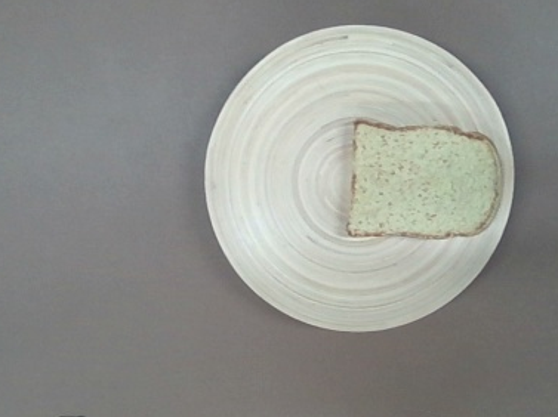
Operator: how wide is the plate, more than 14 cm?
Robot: yes
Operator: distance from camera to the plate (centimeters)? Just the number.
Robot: 58.8
